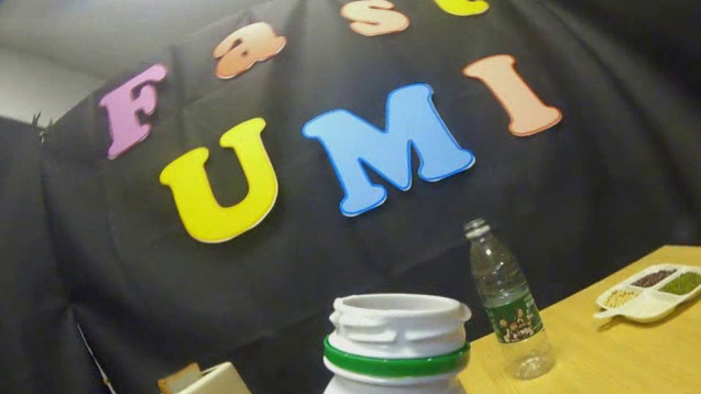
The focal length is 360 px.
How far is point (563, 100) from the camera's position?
2.800 feet

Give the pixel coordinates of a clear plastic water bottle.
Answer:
(508, 302)

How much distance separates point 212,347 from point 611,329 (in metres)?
0.801

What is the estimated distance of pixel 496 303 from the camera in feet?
1.203

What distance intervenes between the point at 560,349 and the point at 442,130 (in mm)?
630

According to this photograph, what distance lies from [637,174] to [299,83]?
94.7 centimetres

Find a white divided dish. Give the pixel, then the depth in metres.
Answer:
[654, 292], 0.371 metres

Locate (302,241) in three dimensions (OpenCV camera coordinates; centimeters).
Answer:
(-10.8, 11.0, 78.9)

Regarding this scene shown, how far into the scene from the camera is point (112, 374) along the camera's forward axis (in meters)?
0.708

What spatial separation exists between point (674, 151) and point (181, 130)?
1397mm

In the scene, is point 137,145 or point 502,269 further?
point 137,145

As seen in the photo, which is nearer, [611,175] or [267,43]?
[611,175]

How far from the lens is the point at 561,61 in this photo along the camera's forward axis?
0.893m

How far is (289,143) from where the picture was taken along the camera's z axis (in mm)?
867

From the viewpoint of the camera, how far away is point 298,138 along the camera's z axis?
0.869 meters

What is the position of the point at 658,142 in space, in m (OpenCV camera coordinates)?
(0.873, -0.268, 0.776)

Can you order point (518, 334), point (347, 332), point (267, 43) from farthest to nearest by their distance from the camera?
point (267, 43), point (518, 334), point (347, 332)

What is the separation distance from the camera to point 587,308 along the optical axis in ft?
1.577

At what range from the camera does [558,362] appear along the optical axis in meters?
0.343
